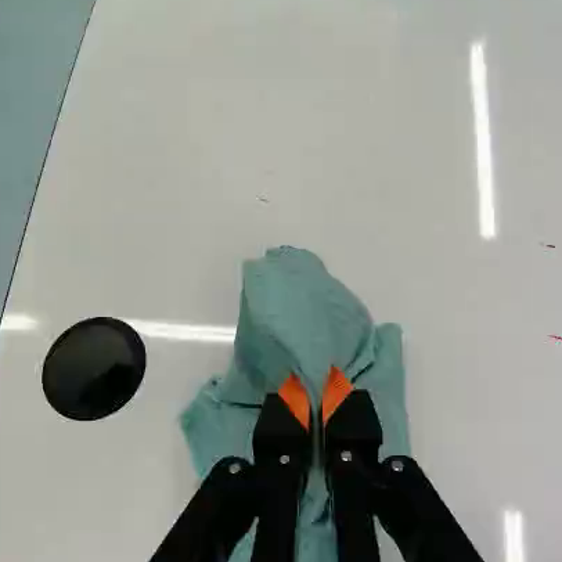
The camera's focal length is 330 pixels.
<question>width of the round black disc?
A: 3.4cm
B: 5.5cm
C: 14.3cm
D: 8.9cm</question>
<answer>D</answer>
<question>Tell me the distance between the green towel and the round black disc.
A: 43.2cm
B: 20.6cm
C: 29.8cm
D: 14.2cm</question>
<answer>B</answer>
<question>Work out which of the green towel and the round black disc is closer to the camera.
A: the green towel
B: the round black disc</question>
<answer>A</answer>
